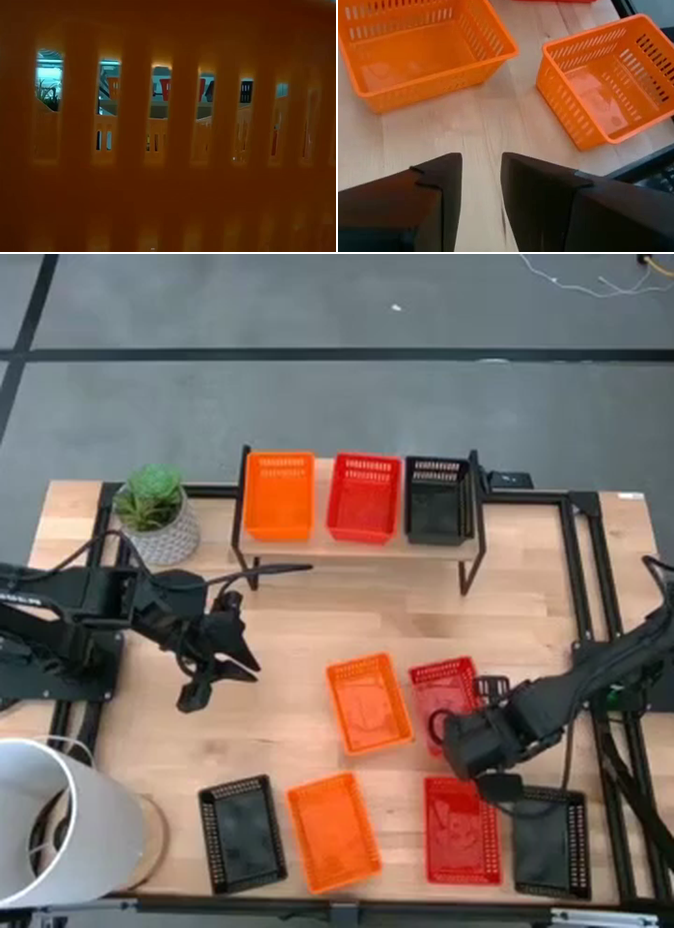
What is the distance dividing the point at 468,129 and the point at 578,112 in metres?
0.105

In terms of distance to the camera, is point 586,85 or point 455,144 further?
point 586,85

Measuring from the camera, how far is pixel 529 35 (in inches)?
15.64

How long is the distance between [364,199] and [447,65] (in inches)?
11.82

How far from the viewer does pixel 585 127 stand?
30.8cm

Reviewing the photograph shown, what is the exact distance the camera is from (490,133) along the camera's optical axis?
0.317 metres

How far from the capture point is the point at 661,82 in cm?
38.9

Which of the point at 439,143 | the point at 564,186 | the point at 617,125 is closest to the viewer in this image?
the point at 564,186

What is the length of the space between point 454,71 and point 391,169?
10.4 cm

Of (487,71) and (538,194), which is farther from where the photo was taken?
(487,71)

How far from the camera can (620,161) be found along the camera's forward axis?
13.87 inches

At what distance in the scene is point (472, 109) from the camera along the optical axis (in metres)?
0.322

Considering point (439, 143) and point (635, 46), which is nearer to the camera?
point (439, 143)

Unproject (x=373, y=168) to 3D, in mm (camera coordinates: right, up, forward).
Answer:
(-117, -38, 263)

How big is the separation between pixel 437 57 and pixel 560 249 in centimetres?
29.8

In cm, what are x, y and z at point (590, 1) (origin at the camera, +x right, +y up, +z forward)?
(11.6, 17.6, 45.8)

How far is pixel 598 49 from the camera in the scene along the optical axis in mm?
389

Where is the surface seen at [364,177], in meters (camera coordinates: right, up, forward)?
(-0.123, -0.045, 0.257)

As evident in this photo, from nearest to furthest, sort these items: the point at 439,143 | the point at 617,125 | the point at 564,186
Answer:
the point at 564,186
the point at 439,143
the point at 617,125

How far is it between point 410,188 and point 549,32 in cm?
38.2

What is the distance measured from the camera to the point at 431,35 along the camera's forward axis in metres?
0.346

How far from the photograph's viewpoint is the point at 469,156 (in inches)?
11.76

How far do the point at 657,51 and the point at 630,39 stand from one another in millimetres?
33
